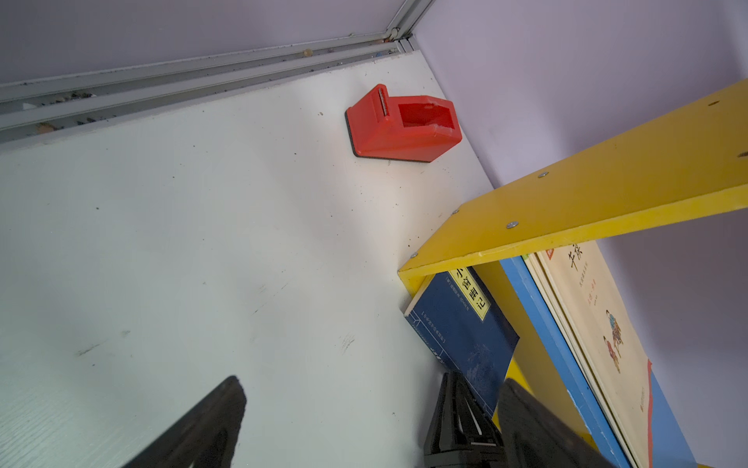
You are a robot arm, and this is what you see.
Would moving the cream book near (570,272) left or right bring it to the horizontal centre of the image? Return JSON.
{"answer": "left"}
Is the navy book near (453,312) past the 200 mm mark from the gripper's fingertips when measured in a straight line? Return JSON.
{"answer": true}
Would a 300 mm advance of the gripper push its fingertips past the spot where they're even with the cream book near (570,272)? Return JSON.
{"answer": true}
